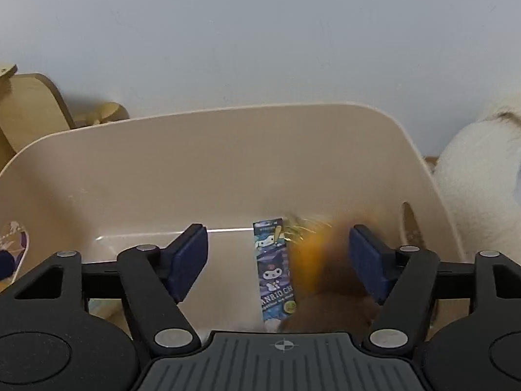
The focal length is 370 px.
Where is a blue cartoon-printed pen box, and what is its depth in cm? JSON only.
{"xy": [275, 284], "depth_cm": 24.5}
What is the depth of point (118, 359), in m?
0.05
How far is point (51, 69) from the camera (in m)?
0.36
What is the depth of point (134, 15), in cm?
31.2
